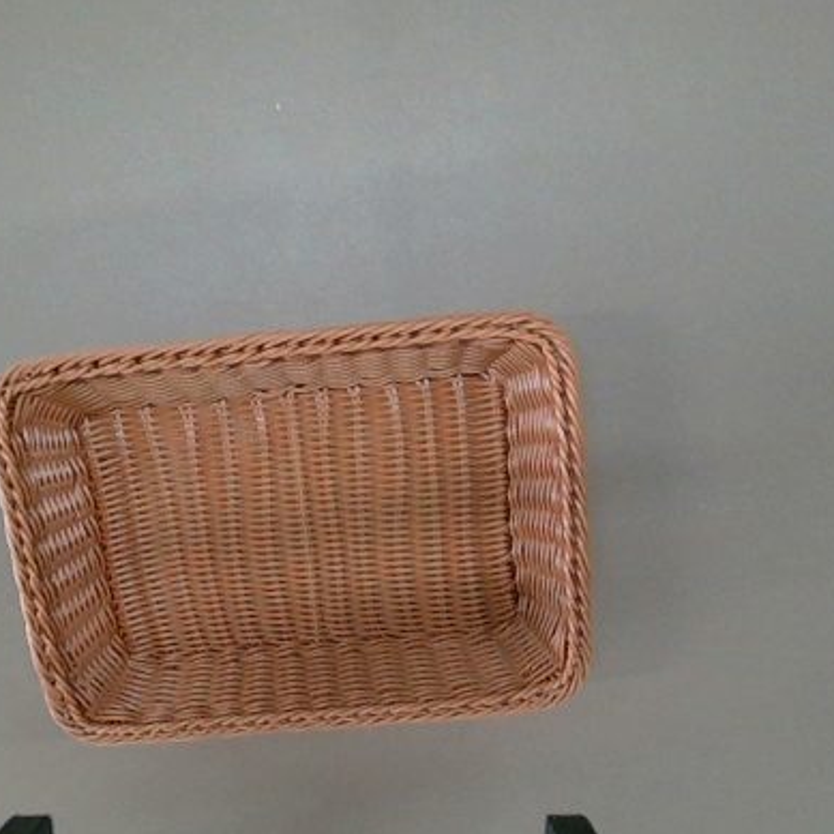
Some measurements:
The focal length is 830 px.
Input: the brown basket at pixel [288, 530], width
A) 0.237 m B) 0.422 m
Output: A) 0.237 m
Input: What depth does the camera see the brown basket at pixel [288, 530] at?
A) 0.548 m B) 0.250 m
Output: A) 0.548 m
